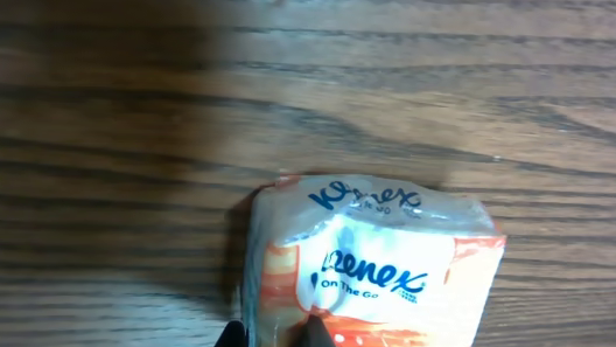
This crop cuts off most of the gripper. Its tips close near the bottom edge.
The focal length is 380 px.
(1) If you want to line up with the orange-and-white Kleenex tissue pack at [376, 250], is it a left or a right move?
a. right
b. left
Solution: a. right
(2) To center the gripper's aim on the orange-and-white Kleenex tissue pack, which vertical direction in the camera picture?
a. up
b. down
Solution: a. up
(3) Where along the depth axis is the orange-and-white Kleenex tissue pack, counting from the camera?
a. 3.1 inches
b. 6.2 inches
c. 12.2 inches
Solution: a. 3.1 inches
